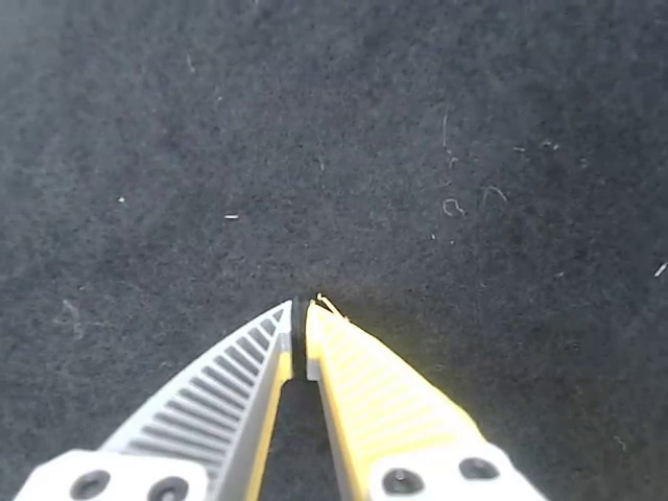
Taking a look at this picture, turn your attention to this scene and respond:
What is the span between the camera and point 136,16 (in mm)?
113

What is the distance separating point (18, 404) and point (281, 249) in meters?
0.087

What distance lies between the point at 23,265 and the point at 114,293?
24 millimetres

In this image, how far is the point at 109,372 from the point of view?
13.3 centimetres

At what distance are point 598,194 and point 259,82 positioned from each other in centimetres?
9.2

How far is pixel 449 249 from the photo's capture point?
126mm

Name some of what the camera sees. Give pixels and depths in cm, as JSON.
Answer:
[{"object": "black cloth", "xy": [346, 136], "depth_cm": 11.9}]

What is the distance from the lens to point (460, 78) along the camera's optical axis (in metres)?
0.117

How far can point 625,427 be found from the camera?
0.140m

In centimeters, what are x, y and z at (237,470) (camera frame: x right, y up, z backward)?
(-1.5, -3.9, -8.2)

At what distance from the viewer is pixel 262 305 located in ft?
0.423

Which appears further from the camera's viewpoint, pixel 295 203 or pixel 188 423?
pixel 295 203

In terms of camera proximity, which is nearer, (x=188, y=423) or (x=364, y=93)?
(x=188, y=423)

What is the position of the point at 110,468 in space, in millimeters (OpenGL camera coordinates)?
(-32, -34, -71)

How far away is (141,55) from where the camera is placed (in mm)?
115

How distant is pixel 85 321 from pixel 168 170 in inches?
1.89

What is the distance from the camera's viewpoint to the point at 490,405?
0.449 ft

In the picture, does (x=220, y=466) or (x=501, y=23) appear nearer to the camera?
(x=220, y=466)
